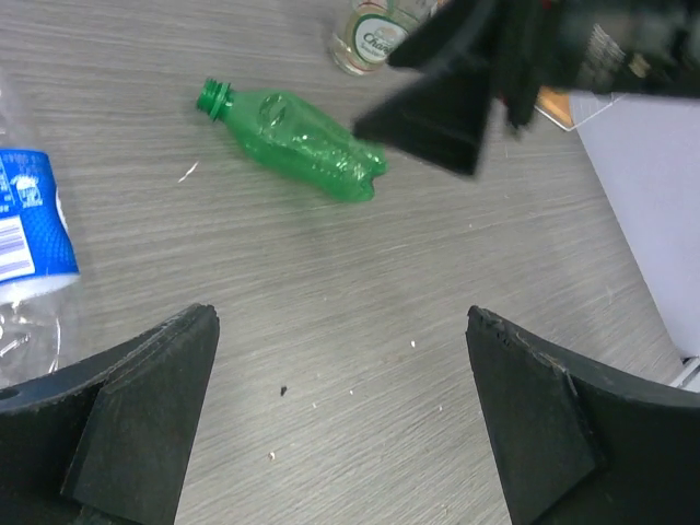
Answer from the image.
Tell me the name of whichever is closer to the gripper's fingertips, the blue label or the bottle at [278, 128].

The blue label.

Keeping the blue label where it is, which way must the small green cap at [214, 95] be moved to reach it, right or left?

Left.

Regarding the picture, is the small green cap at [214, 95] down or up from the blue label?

Up.

